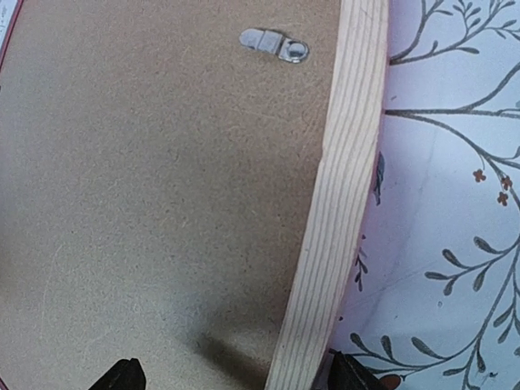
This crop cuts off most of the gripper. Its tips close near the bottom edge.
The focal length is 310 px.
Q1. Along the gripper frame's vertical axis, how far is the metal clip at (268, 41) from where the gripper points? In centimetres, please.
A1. 10.2cm up

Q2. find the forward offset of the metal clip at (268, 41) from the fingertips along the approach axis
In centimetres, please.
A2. About 5.4cm

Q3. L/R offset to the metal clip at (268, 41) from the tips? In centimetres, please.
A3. 1.3cm to the right

